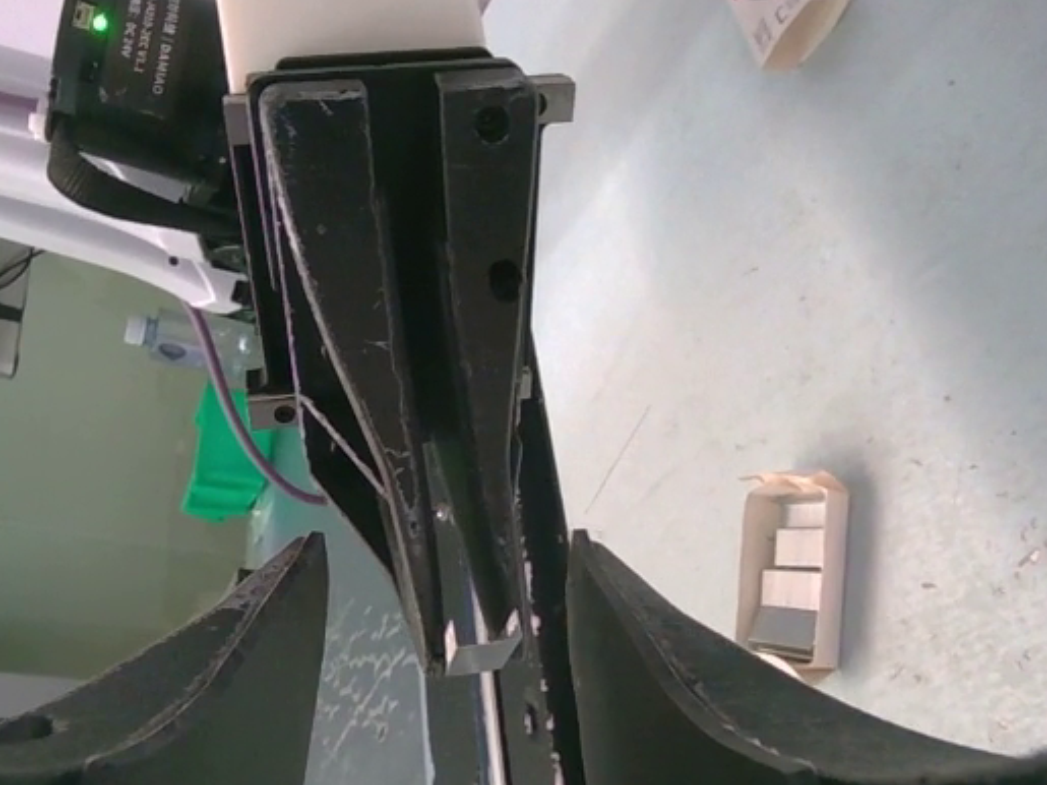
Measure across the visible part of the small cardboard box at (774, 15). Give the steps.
Real size ≈ 4.1 cm
Endpoints: (734, 15), (840, 15)
Size in pixels = 840 − 734 = 106 px
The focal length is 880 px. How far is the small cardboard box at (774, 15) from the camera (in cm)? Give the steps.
Depth = focal length × real size ÷ size in pixels = 880 × 4.1 ÷ 106 = 34.0 cm
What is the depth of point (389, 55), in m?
0.195
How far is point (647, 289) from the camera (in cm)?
39.2
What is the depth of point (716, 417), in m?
0.335
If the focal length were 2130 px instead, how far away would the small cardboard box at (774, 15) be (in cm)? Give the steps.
Depth = focal length × real size ÷ size in pixels = 2130 × 4.1 ÷ 106 = 82.4 cm
